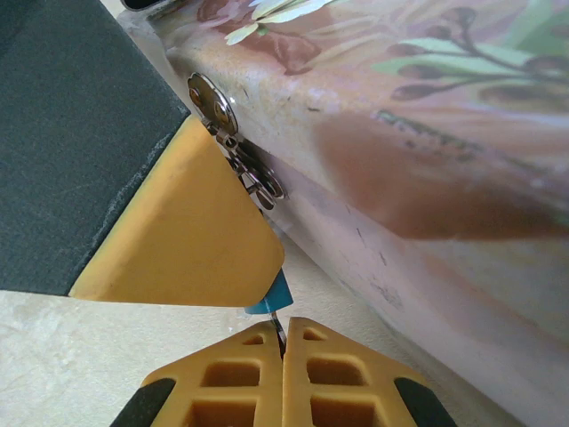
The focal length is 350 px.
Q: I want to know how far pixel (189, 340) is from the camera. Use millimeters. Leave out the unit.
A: 165
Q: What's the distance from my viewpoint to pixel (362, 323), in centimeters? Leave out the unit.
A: 14.3
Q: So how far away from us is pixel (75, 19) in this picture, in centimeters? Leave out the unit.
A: 5.8
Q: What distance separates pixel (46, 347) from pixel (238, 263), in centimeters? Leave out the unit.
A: 18.0
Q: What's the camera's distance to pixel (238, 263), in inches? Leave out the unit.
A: 3.0
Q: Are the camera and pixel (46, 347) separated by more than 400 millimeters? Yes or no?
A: No.
